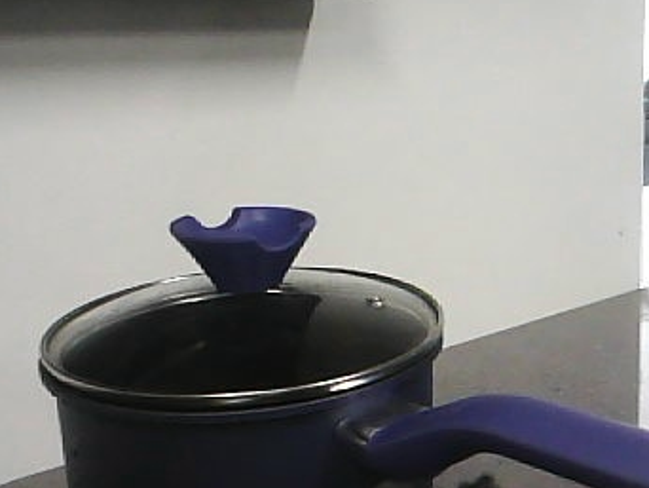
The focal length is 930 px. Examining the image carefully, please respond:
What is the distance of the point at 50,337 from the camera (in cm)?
39.8

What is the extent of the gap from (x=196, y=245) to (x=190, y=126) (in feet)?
0.93

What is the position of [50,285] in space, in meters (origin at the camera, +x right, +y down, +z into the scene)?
(-0.171, 0.027, 0.618)

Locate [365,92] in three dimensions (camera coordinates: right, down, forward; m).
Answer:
(0.032, -0.118, 0.735)

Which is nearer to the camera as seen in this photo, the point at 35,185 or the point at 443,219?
the point at 35,185

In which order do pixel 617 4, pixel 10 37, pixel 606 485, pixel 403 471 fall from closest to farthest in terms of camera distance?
pixel 606 485
pixel 403 471
pixel 10 37
pixel 617 4

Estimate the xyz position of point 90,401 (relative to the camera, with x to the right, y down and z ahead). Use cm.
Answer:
(-8.4, 5.8, 35.3)

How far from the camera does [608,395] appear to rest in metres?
0.67

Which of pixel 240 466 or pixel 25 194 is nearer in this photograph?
pixel 240 466

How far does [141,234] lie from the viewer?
2.123ft

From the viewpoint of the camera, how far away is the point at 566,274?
0.90 meters

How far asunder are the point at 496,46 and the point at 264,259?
48.3cm

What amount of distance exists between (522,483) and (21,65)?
0.40 m

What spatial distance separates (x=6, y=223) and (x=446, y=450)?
0.38 metres

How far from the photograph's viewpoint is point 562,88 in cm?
85.7

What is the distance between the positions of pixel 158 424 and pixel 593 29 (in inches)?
26.29

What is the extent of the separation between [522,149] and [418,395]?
20.32 inches

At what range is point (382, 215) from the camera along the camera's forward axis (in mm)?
758

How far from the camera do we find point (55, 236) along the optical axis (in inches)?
24.29

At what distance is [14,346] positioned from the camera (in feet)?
2.01

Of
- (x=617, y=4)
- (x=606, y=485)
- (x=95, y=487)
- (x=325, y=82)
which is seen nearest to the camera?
(x=606, y=485)

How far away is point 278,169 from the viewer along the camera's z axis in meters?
0.70

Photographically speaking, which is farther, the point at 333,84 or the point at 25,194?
the point at 333,84
